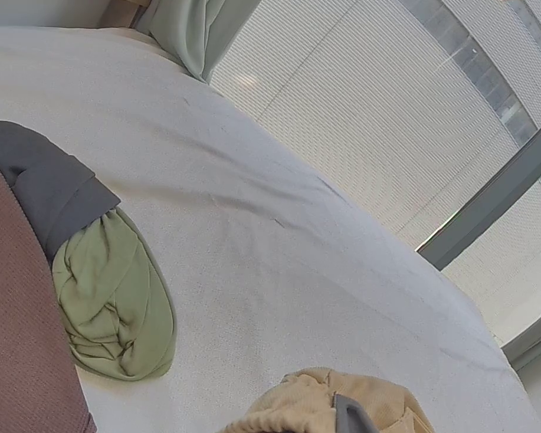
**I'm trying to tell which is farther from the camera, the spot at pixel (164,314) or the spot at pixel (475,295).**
the spot at pixel (475,295)

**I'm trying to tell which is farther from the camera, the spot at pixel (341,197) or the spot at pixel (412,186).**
the spot at pixel (412,186)

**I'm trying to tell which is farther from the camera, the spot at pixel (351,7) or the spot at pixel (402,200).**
the spot at pixel (402,200)

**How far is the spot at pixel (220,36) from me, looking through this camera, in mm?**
952 mm

